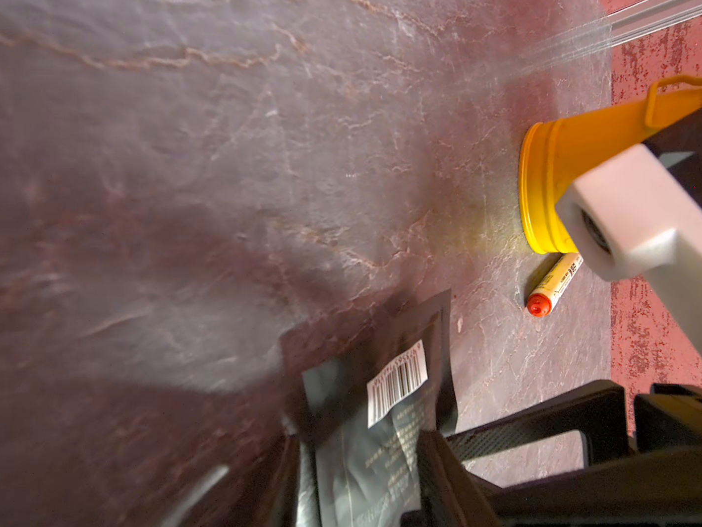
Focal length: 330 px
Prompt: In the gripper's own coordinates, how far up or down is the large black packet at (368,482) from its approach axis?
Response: Down: 3.5 cm.

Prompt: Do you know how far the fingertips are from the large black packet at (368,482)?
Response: About 3.8 cm.

